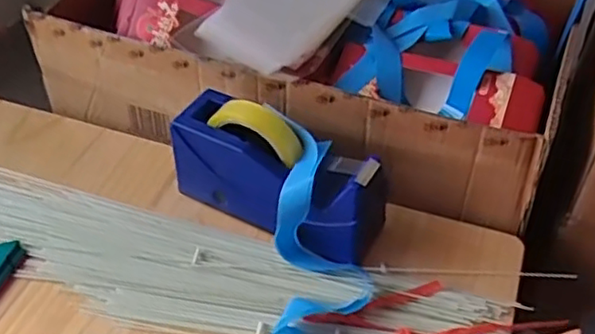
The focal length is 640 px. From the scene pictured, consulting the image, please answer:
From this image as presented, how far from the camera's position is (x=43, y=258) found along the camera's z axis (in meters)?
0.599

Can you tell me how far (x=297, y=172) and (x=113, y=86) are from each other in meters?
0.295

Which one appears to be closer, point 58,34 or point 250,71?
point 250,71

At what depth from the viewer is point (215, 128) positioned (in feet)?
1.917

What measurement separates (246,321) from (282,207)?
104mm

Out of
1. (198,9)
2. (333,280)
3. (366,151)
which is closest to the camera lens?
(333,280)

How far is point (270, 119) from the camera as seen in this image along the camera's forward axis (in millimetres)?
564

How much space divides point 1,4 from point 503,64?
1.593 m

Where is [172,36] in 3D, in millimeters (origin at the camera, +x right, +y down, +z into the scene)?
(-135, -141, 689)

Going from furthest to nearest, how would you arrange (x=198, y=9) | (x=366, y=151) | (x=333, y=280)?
(x=198, y=9), (x=366, y=151), (x=333, y=280)

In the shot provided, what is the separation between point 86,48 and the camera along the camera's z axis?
2.366 feet

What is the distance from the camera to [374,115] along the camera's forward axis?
61.1cm

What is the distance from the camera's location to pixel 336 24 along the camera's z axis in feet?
2.220

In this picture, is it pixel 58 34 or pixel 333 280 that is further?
pixel 58 34

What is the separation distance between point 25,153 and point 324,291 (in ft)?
1.233

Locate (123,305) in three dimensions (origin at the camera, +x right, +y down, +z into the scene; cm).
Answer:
(-15.4, 12.3, 56.4)

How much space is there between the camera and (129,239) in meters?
0.614

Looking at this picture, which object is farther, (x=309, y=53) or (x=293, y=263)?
(x=309, y=53)

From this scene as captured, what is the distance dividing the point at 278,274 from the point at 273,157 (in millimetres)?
107

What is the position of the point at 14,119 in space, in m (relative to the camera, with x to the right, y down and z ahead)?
(-0.330, -0.055, 0.743)

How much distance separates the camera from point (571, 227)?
625mm

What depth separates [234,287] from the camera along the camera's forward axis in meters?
0.573

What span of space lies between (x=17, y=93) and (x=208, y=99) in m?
1.247
